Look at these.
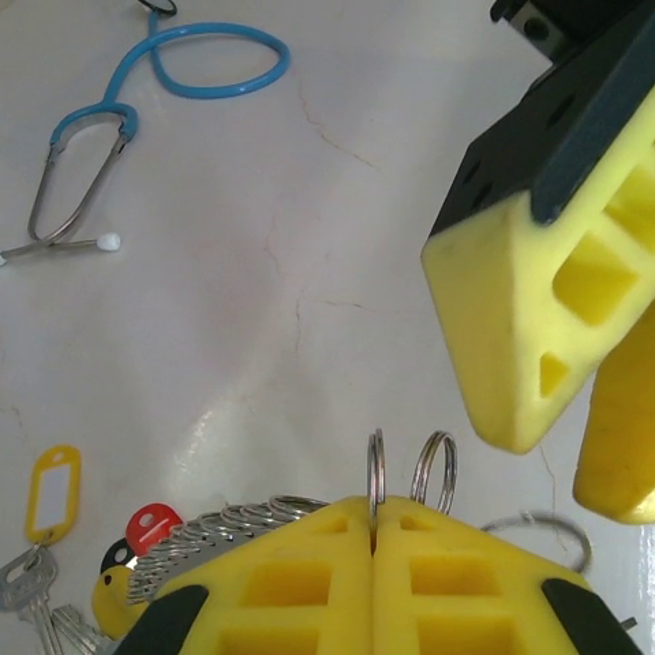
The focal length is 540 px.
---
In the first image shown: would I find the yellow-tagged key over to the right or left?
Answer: Left
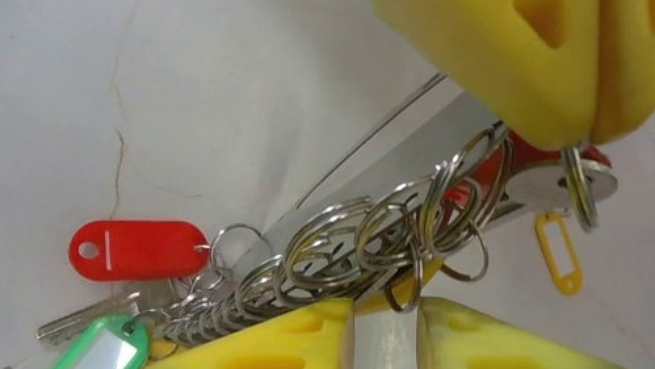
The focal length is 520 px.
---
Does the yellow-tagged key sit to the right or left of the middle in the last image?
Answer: Right
